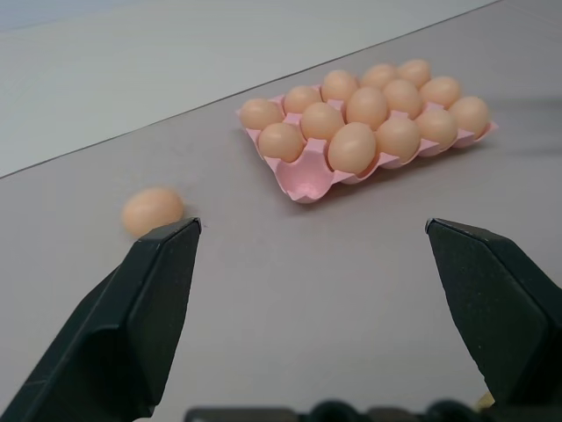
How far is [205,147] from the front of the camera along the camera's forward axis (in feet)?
1.161

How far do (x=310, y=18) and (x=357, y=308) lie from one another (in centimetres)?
52.8

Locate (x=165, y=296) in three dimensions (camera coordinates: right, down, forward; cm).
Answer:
(-2.5, 1.8, 7.4)

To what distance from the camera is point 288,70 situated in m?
0.459

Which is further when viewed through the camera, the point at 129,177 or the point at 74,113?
the point at 74,113

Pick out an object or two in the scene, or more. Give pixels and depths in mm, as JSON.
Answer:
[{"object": "egg carton", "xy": [299, 178], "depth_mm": 301}]

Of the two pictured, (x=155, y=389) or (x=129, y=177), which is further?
(x=129, y=177)

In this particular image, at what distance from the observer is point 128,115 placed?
39.3 cm

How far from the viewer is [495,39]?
1.693 ft

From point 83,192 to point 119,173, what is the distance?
0.118ft

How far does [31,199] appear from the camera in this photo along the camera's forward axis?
0.306 meters

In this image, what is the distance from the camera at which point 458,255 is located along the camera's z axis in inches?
3.49

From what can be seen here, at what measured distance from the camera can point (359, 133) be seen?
295 mm

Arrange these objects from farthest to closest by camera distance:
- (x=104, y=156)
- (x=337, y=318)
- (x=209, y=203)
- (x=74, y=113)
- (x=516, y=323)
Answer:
(x=74, y=113) → (x=104, y=156) → (x=209, y=203) → (x=337, y=318) → (x=516, y=323)

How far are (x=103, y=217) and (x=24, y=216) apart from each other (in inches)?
2.74

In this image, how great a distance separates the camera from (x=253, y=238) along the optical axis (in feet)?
0.900

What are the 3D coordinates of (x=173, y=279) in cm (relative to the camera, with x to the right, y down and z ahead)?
(-2.5, 1.5, 7.9)

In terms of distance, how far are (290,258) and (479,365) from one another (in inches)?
7.36
